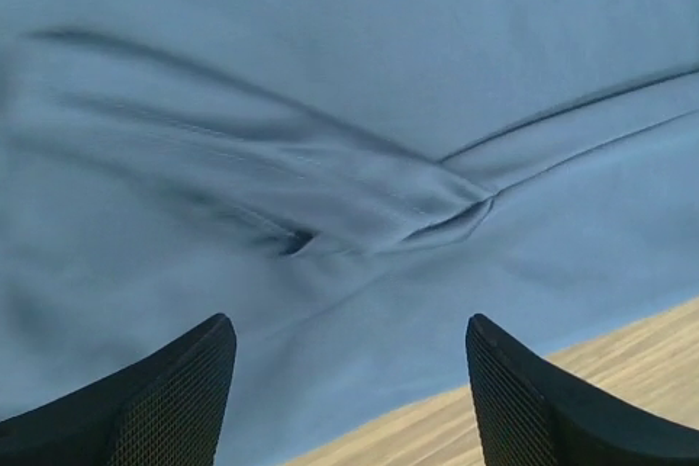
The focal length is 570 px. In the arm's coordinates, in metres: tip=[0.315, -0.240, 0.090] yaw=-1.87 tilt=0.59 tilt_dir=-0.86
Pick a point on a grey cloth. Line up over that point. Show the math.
Grey cloth: at (342, 125)
Spot straight below the gripper: (289, 239)
Error right in the picture ≈ 0.021 m
Error up in the picture ≈ 0.041 m
Picture right, in the arm's axes = (cos(yaw), sin(yaw)) = (cos(-1.87), sin(-1.87)) = (-0.295, -0.956)
Picture up, in the arm's axes = (-sin(yaw), cos(yaw)) = (0.956, -0.295)
Move = error right × picture right + error up × picture up = 0.021 × (-0.295, -0.956) + 0.041 × (0.956, -0.295) = (0.033, -0.032) m
Goal = tip + move = (0.315, -0.240) + (0.033, -0.032) = (0.348, -0.272) m
Length of the move = √(0.033² + (-0.032)²) = 0.046 m
Lined up before the move (within 0.02 m)? 0.046 ≥ 0.02, so no
